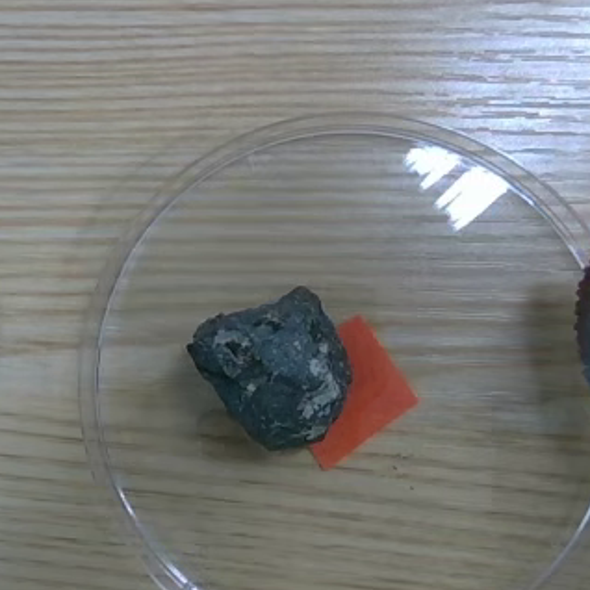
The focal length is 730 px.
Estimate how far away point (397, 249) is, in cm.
12.9
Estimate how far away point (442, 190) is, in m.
0.130
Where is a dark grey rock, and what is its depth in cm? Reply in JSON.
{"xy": [275, 364], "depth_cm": 11.7}
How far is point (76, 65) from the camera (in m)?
0.140
